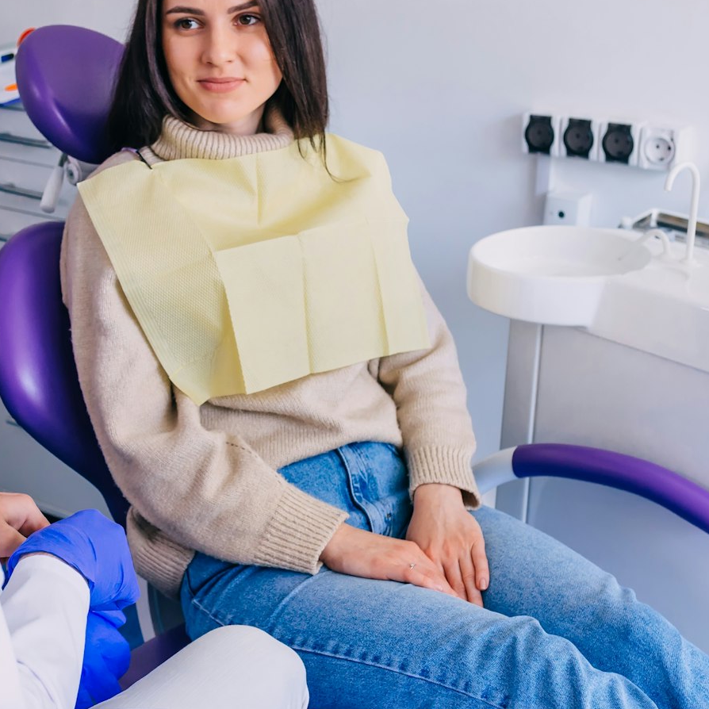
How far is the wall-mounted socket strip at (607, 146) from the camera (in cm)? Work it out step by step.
Edges: (523, 131), (689, 150)
Physical span ≈ 25.5 cm
Apparent span = √((689 − 523)² + (150 − 131)²) = 167 px
Focal length ≈ 1300 px
Depth = focal length × physical span ÷ apparent span = 1300 × 25.5 ÷ 167 = 198.5 cm
